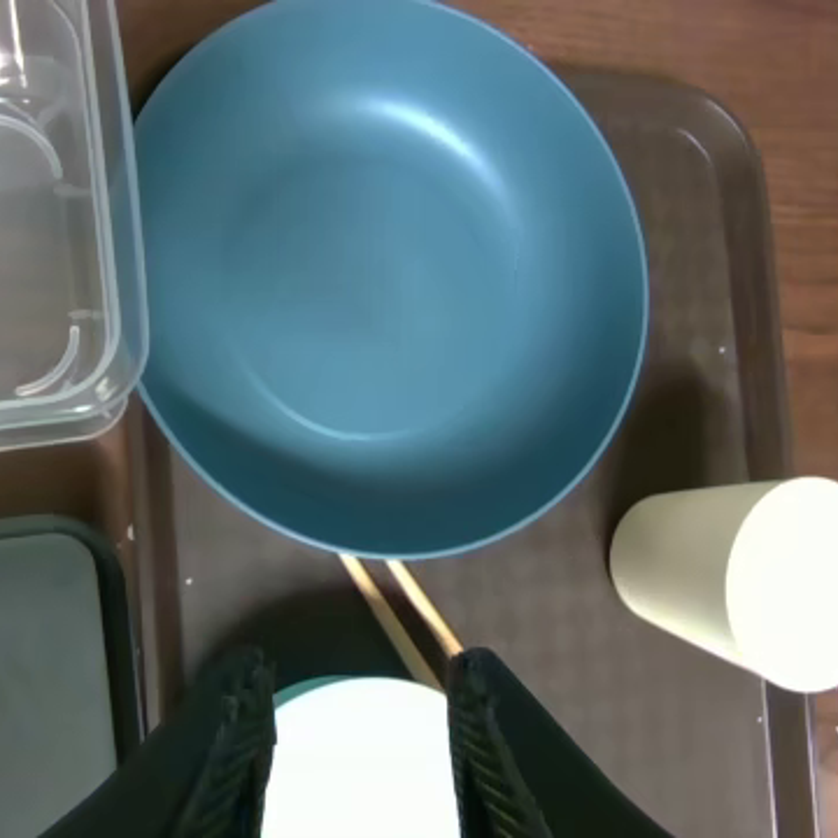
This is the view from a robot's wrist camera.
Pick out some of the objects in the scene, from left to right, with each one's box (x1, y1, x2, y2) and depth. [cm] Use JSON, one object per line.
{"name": "brown tray", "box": [133, 68, 817, 838], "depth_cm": 34.7}
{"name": "blue bowl", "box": [137, 0, 647, 559], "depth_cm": 31.4}
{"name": "wooden chopstick", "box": [338, 554, 442, 691], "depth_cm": 30.5}

